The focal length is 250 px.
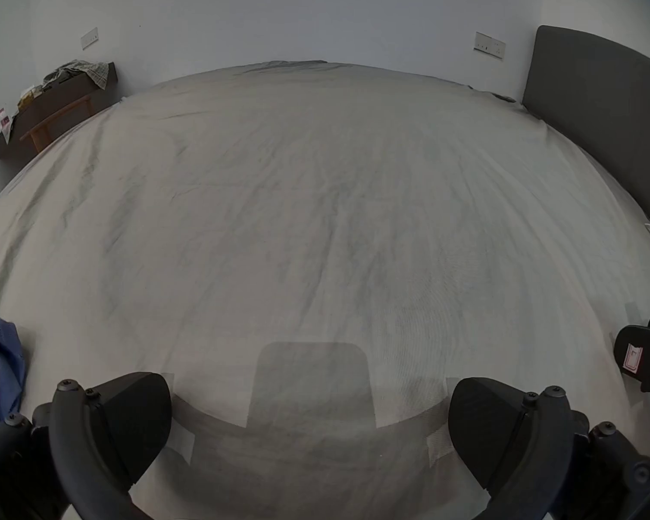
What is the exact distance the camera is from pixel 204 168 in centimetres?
18.8

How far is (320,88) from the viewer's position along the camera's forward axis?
0.415m

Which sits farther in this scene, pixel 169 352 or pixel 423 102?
pixel 423 102

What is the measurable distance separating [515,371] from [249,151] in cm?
25.2

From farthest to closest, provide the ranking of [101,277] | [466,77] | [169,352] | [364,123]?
[466,77]
[364,123]
[101,277]
[169,352]

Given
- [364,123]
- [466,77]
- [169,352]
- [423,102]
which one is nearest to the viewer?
[169,352]

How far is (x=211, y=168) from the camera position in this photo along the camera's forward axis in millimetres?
188

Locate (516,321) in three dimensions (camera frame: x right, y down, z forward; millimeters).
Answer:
(102, 33, 103)

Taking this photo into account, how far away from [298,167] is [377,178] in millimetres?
63

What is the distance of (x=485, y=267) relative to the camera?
0.126m

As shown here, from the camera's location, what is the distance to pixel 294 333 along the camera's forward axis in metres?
0.099

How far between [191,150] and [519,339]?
310mm

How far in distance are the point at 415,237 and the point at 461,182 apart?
0.319ft

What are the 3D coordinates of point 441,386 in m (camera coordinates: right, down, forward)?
(0.048, 0.051, 0.085)

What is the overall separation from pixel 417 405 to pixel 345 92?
49.1cm

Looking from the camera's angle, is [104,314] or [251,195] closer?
[104,314]

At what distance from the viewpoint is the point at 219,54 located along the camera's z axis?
83.1 cm

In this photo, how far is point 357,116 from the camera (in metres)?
0.284

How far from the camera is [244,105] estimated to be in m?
0.328

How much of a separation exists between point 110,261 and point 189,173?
0.103 metres

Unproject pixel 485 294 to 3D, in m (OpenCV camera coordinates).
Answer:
(0.086, 0.019, 0.114)

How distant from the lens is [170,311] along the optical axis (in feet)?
0.331
